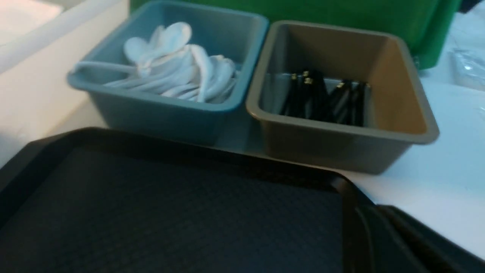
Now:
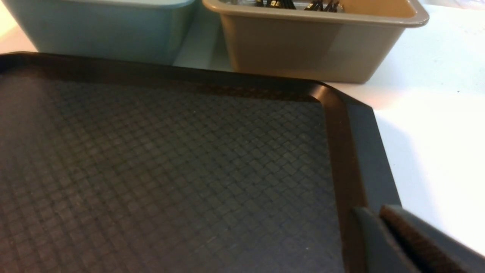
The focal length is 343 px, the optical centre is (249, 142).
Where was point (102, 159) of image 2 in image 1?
[154, 239]
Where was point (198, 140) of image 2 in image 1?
[232, 225]
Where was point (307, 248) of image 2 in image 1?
out of view
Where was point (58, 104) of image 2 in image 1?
[121, 181]
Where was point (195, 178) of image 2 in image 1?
[228, 264]
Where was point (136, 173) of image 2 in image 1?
[181, 255]
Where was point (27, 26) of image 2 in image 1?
[100, 110]
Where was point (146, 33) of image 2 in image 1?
[196, 124]
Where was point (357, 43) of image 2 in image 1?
[374, 147]
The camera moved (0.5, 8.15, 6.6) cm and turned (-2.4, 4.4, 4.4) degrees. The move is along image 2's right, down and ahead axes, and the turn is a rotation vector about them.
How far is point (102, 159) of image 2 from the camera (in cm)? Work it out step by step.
Same point in image 1: (154, 239)
Lens distortion: small
With the camera's turn undone = (154, 239) rotated by (2.4, -4.4, -4.4) degrees = (134, 234)
Disparity in y = 234 - 159 = 75 px
Pixels from centre = 234 - 142 = 92 px
Depth = (focal length × move down - pixels from centre × move ahead) / disparity = (343 × 8.15 - 92 × 6.6) / 75 = (2795.45 - 607.2) / 75 = 2188.25 / 75 = 29.2 cm
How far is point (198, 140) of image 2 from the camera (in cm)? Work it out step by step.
Same point in image 1: (232, 225)
Lens distortion: small
With the camera's turn undone = (232, 225) rotated by (2.4, -4.4, -4.4) degrees = (212, 212)
Disparity in y = 212 - 140 = 72 px
Pixels from centre = 212 - 142 = 70 px
Depth = (focal length × move down - pixels from centre × move ahead) / disparity = (343 × 8.15 - 70 × 6.6) / 72 = (2795.45 - 462) / 72 = 2333.45 / 72 = 32.4 cm
